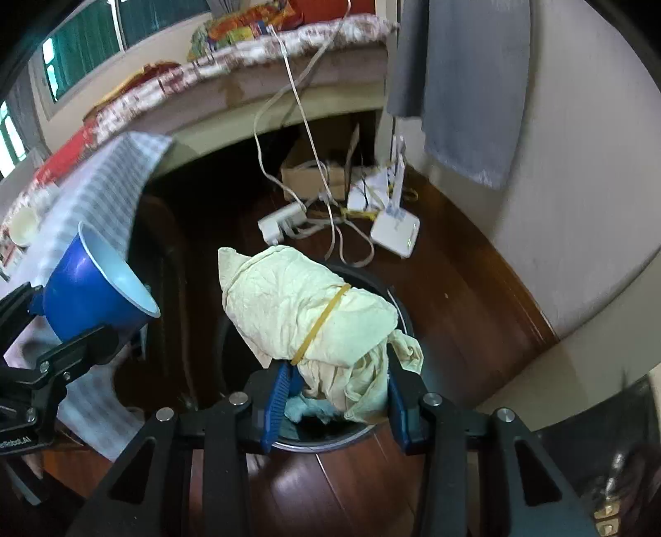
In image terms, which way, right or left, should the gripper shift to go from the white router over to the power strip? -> Left
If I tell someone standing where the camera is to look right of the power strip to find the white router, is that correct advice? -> Yes
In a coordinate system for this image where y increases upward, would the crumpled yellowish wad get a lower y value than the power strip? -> Yes
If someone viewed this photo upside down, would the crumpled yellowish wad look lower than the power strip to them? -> No
